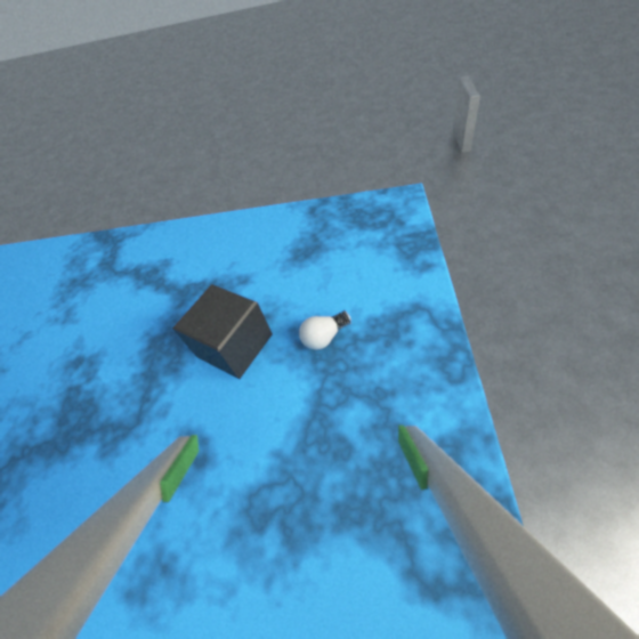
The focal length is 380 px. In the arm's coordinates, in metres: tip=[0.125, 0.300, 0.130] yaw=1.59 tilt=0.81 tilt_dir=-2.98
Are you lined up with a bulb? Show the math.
Bulb: at (322, 329)
Going straight down, the gripper lands at: (330, 489)
Gap right in the picture ≈ 0.003 m
Gap up in the picture ≈ 0.098 m
Picture right, in the arm's axes = (cos(yaw), sin(yaw)) = (cos(1.59), sin(1.59)) = (-0.019, 1.000)
Picture up, in the arm's axes = (-sin(yaw), cos(yaw)) = (-1.000, -0.019)
Move = gap right × picture right + gap up × picture up = 0.003 × (-0.019, 1.000) + 0.098 × (-1.000, -0.019) = (-0.098, 0.001) m
Target = tip + move = (0.125, 0.300) + (-0.098, 0.001) = (0.027, 0.301) m
Length of the move = √((-0.098)² + 0.001²) = 0.098 m
Lined up (within 0.02 m)? 0.098 ≥ 0.02, so no
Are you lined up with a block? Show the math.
Block: at (225, 330)
Going straight down, the gripper lands at: (330, 489)
Gap right in the picture ≈ -0.058 m
Gap up in the picture ≈ 0.092 m
Picture right, in the arm's axes = (cos(yaw), sin(yaw)) = (cos(1.59), sin(1.59)) = (-0.019, 1.000)
Picture up, in the arm's axes = (-sin(yaw), cos(yaw)) = (-1.000, -0.019)
Move = gap right × picture right + gap up × picture up = -0.058 × (-0.019, 1.000) + 0.092 × (-1.000, -0.019) = (-0.091, -0.060) m
Target = tip + move = (0.125, 0.300) + (-0.091, -0.060) = (0.034, 0.240) m
Length of the move = √((-0.091)² + (-0.060)²) = 0.109 m
Lined up (within 0.02 m)? 0.109 ≥ 0.02, so no
